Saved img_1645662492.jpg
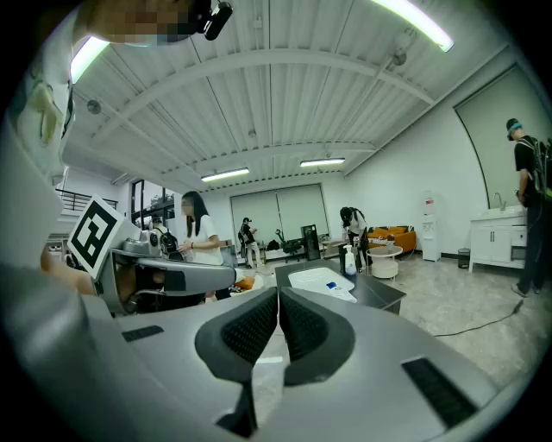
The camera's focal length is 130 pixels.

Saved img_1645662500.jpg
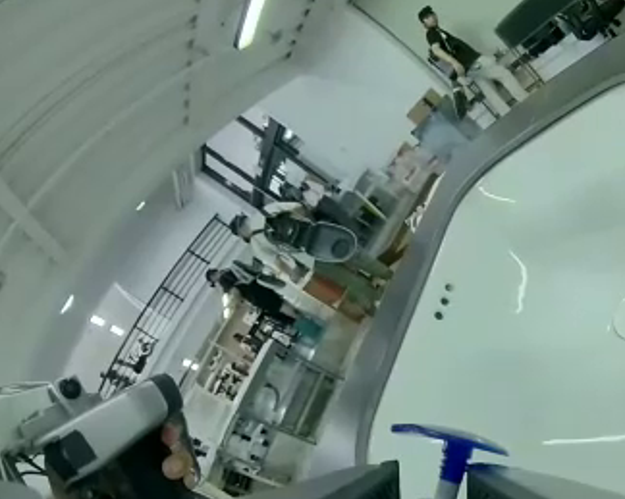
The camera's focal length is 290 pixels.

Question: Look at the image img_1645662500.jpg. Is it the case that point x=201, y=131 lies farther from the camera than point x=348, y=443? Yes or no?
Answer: Yes

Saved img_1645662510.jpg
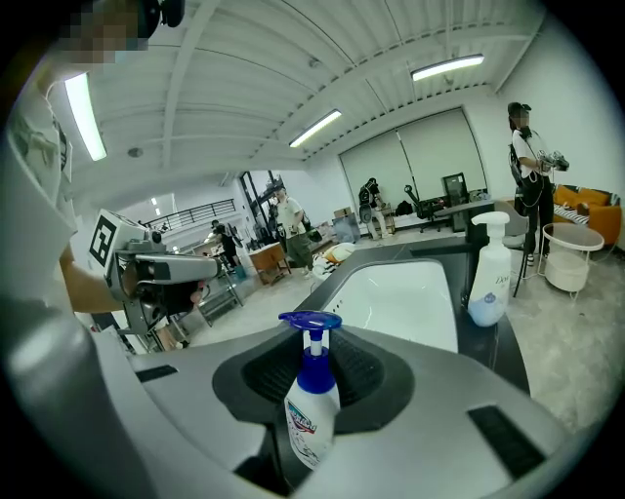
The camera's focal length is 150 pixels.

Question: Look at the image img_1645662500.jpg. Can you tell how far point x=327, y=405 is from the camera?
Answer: 2.50 m from the camera.

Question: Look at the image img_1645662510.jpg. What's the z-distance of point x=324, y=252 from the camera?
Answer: 2.29 m from the camera.

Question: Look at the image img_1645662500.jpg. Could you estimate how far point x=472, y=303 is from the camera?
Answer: About 0.30 m from the camera.

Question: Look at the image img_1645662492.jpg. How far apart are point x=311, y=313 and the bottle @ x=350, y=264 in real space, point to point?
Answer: About 0.76 m, straight-line.

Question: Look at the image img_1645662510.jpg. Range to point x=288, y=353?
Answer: That's 0.08 m.

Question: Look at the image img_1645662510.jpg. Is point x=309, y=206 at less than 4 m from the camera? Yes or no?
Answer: No

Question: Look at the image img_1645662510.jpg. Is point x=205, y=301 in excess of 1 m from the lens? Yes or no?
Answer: Yes

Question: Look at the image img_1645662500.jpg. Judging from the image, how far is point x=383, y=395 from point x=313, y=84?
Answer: Best guess: 5.27 m.

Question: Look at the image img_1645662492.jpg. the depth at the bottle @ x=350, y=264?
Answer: Roughly 0.69 m from the viewpoint.

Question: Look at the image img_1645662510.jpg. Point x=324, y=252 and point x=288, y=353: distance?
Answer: Around 2.21 m.

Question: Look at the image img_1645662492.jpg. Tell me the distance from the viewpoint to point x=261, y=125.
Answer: Estimated at 2.07 m.

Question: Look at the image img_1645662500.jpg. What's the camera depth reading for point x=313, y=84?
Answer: Its depth is about 4.73 m.

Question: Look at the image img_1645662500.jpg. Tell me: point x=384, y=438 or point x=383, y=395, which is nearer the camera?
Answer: Point x=384, y=438 is nearer the lens.

